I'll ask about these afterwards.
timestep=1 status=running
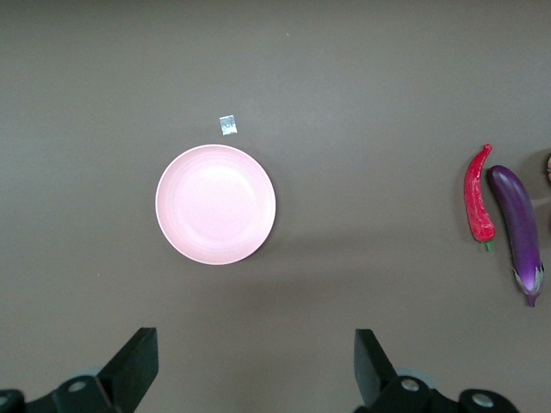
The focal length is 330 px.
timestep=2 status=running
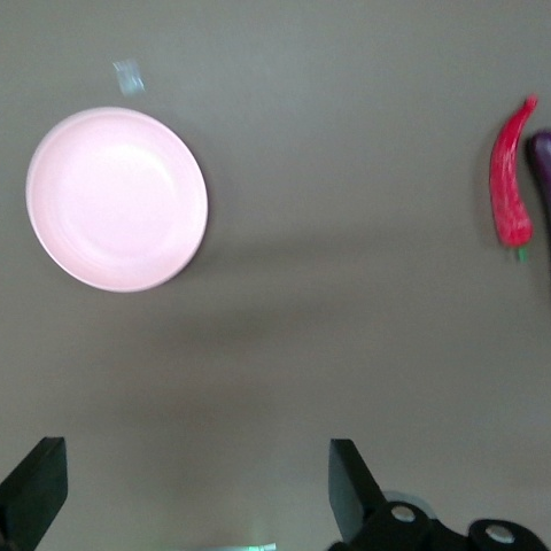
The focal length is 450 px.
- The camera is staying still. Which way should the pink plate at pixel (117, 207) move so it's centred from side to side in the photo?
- Right.
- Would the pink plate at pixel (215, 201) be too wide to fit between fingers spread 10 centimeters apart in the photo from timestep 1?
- Yes.
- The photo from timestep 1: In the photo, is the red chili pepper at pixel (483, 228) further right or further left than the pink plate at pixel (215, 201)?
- Right.
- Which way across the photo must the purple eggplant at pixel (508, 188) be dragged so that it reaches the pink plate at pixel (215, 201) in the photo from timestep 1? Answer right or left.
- Left.
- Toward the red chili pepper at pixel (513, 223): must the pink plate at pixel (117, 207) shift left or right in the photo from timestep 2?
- Right.
